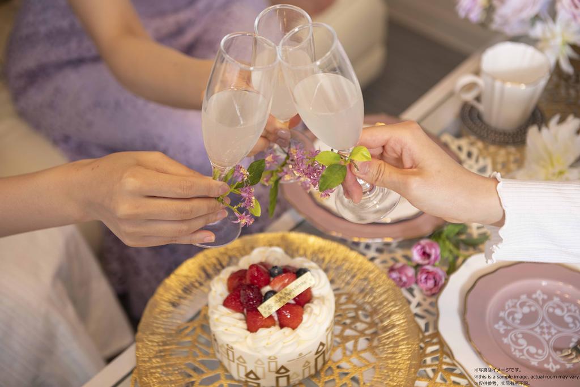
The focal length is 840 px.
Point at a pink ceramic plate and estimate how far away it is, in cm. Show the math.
Location: (360, 230)
Opposite edges: (292, 206), (443, 221)
Size in the image = sqrt((443 - 292)^2 + (221 - 206)^2) = 152 px
Real size ≈ 17.2 cm
Depth = focal length * real size / size in the image = 840 * 17.2 / 152 = 95.1 cm
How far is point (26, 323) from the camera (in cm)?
101.8
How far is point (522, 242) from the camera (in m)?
0.833
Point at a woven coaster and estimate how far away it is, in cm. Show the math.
Location: (497, 134)
Opposite edges: (463, 123), (540, 127)
Size in the image = sqrt((540 - 463)^2 + (127 - 123)^2) = 77 px
Real size ≈ 10.0 cm
Depth = focal length * real size / size in the image = 840 * 10.0 / 77 = 109.1 cm
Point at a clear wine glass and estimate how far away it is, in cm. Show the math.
Location: (235, 111)
Opposite edges: (214, 246), (249, 32)
Size in the image = sqrt((249 - 214)^2 + (246 - 32)^2) = 217 px
Real size ≈ 19.8 cm
Depth = focal length * real size / size in the image = 840 * 19.8 / 217 = 76.6 cm
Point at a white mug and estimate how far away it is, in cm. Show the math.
Location: (506, 83)
Opposite edges: (481, 113), (536, 50)
Size in the image = sqrt((536 - 481)^2 + (113 - 50)^2) = 84 px
Real size ≈ 10.6 cm
Depth = focal length * real size / size in the image = 840 * 10.6 / 84 = 106.0 cm
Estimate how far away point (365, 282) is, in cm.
91.6
